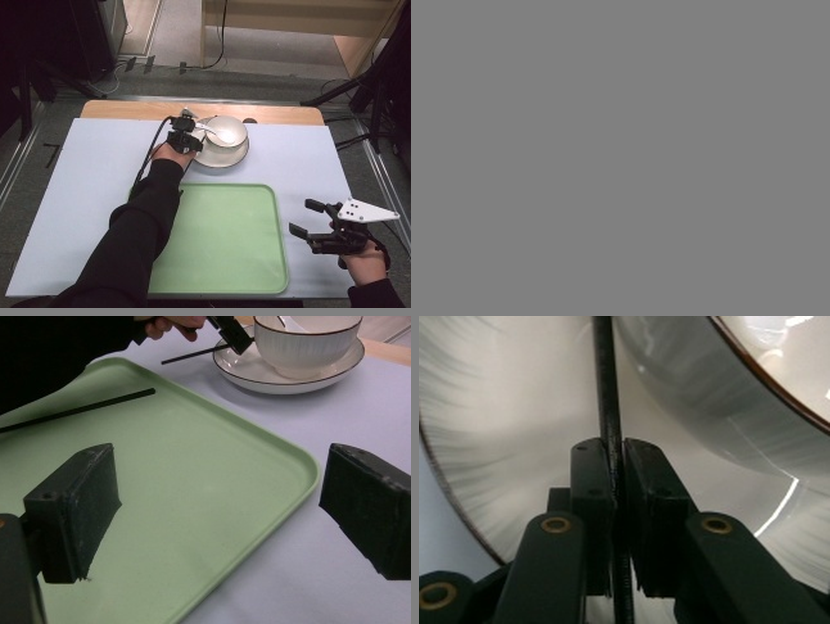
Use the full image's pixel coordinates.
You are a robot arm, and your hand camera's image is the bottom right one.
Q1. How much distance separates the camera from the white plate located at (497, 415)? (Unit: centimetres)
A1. The camera is 11.7 cm from the white plate located at (497, 415).

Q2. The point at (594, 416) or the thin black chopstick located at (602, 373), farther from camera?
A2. It's the point at (594, 416).

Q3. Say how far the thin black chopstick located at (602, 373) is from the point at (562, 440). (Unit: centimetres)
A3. Approximately 3.3 cm.

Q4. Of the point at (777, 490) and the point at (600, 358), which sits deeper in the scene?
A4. That's the point at (777, 490).

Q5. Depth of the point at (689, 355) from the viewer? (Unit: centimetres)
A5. Estimated at 7.9 cm.

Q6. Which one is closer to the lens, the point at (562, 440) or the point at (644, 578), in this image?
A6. That's the point at (644, 578).

